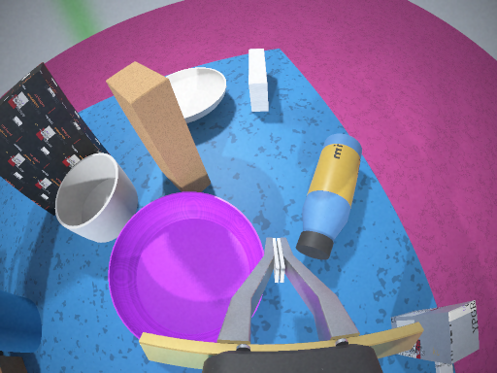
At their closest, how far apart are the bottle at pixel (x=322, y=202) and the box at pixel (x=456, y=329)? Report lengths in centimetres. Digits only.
8.6

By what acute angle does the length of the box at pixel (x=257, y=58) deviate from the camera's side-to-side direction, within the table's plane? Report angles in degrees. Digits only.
90

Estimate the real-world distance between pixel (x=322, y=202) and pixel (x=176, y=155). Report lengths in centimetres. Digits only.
12.8

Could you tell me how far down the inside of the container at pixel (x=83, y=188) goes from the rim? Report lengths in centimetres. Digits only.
4.5

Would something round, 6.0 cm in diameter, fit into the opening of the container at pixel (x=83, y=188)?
yes

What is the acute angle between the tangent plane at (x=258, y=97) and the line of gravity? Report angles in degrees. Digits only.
0

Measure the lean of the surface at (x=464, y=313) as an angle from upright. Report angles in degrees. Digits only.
89

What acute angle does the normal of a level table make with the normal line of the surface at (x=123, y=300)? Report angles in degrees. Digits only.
65

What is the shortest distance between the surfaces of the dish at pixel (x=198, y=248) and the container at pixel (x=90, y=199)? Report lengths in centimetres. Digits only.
2.1

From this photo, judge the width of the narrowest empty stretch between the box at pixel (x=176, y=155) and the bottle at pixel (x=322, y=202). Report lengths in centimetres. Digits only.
10.1

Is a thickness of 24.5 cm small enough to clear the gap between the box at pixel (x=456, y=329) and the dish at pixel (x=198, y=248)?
no

